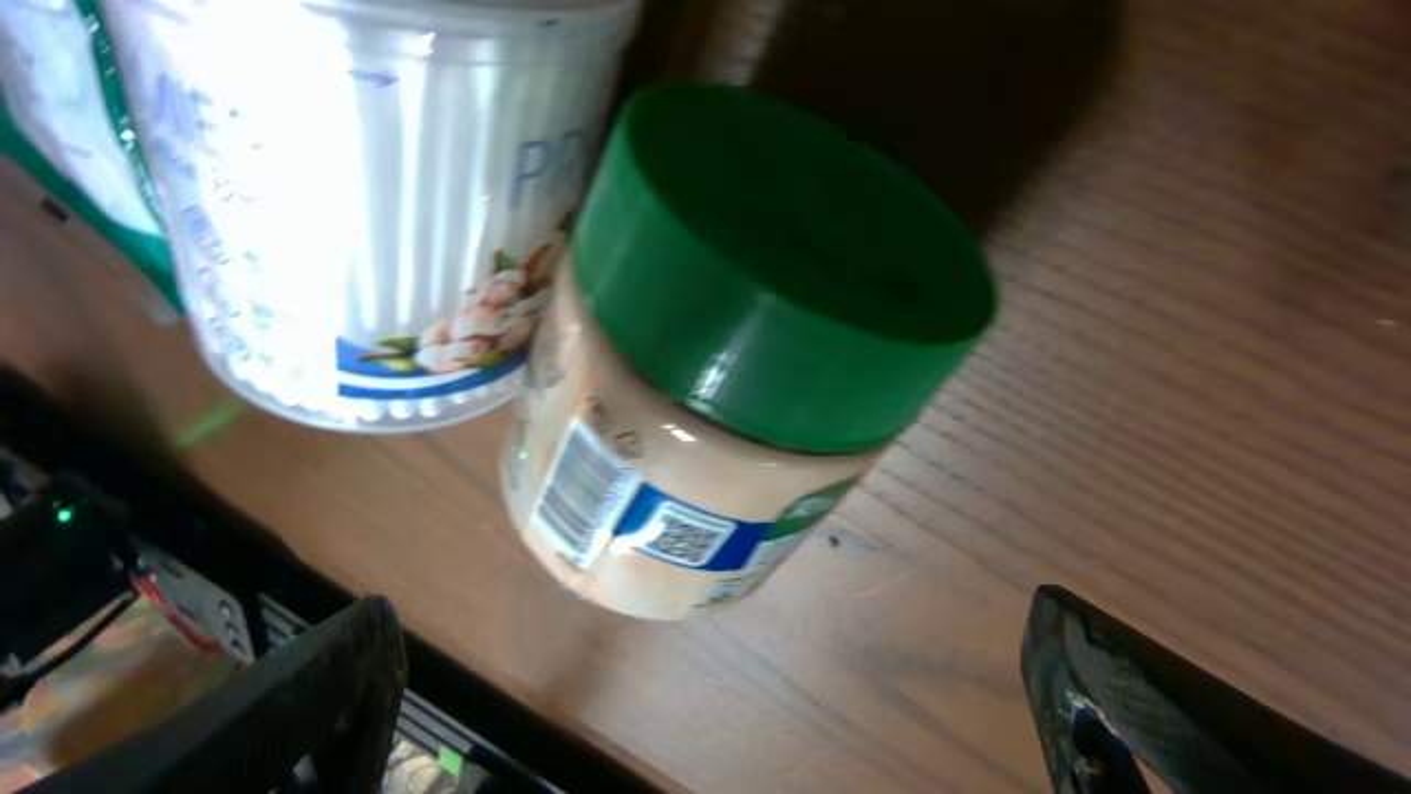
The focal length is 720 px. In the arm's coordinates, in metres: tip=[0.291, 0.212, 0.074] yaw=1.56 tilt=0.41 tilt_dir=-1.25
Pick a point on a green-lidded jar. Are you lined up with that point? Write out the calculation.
Green-lidded jar: at (772, 312)
Spot straight below the gripper: (762, 529)
Gap right in the picture ≈ 0.001 m
Gap up in the picture ≈ 0.041 m
Picture right, in the arm's axes = (cos(yaw), sin(yaw)) = (cos(1.56), sin(1.56)) = (0.011, 1.000)
Picture up, in the arm's axes = (-sin(yaw), cos(yaw)) = (-1.000, 0.011)
Move = gap right × picture right + gap up × picture up = 0.001 × (0.011, 1.000) + 0.041 × (-1.000, 0.011) = (-0.041, 0.001) m
Goal = tip + move = (0.291, 0.212) + (-0.041, 0.001) = (0.250, 0.213) m
Distance to move = √((-0.041)² + 0.001²) = 0.041 m
Lined up (within 0.02 m)? 0.041 ≥ 0.02, so no
